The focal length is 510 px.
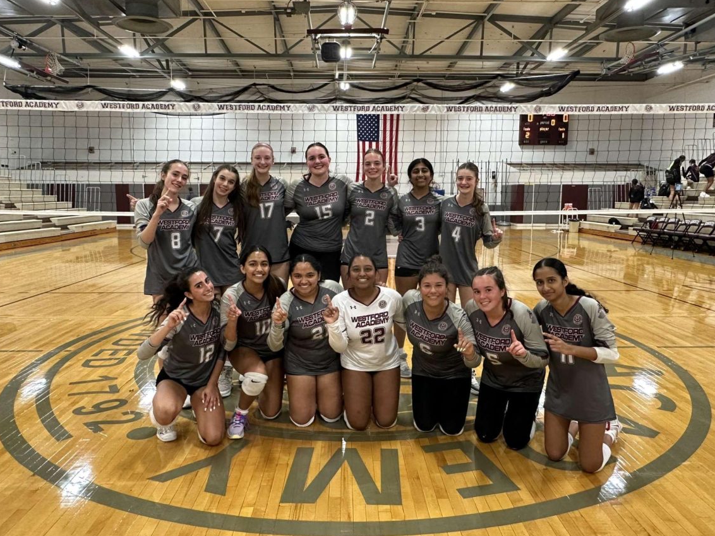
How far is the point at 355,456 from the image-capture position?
2712mm

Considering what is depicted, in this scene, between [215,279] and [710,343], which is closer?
[215,279]

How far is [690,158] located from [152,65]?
1822cm

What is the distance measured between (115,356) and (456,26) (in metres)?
12.4

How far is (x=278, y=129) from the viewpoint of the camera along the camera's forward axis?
1804 cm

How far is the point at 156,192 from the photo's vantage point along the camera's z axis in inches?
138

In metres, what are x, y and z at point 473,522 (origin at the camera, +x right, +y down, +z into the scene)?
(0.50, 1.10, 2.19)

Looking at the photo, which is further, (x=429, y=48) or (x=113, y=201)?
(x=113, y=201)

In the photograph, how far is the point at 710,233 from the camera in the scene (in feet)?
35.7

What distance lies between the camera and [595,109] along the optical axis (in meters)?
6.48

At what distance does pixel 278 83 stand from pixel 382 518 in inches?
730

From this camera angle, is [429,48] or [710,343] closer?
[710,343]

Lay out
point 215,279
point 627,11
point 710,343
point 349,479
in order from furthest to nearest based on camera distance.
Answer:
point 627,11 > point 710,343 > point 215,279 > point 349,479

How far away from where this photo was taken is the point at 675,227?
38.3 ft

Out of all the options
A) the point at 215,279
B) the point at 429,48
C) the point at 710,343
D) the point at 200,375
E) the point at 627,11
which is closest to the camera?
the point at 200,375

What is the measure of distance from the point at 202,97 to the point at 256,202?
1141cm

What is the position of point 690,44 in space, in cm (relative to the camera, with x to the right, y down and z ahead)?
(950, -639, 1446)

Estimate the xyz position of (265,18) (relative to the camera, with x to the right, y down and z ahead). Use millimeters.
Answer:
(-2302, -6247, 12726)

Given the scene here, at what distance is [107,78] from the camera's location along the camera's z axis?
18.3 metres

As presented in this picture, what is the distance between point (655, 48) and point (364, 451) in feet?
46.3

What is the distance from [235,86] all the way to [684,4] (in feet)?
45.8

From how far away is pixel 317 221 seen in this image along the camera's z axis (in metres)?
3.69

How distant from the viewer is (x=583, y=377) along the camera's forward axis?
262 cm
